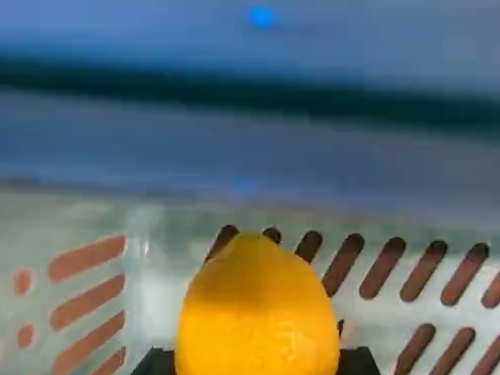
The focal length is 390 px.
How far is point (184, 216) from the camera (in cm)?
20.5
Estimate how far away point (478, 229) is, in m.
0.201
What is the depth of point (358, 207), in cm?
20.1
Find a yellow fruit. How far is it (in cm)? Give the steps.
Position in the image: (256, 353)
Edge pixels: (178, 331), (336, 370)
Size in pixels = √((336 - 178)² + (370 - 331)²) = 163 px
Real size ≈ 5.0 cm
Depth = focal length · real size / size in pixels = 390 · 5.0 / 163 = 12.0 cm
